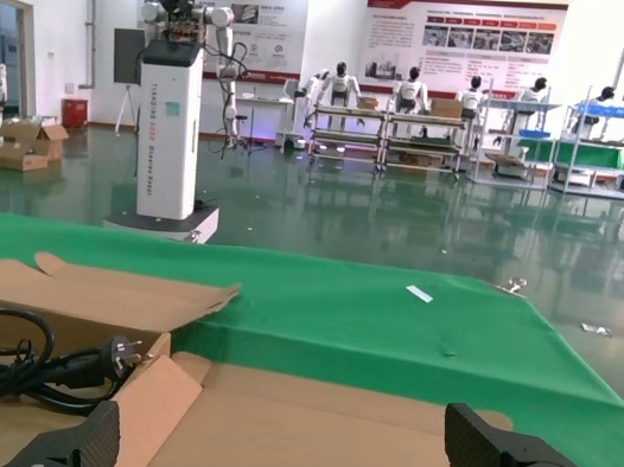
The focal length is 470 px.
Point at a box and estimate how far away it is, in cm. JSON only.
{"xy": [443, 108], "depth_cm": 573.7}
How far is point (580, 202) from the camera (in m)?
5.040
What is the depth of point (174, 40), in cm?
251.6
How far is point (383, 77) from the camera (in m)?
6.279
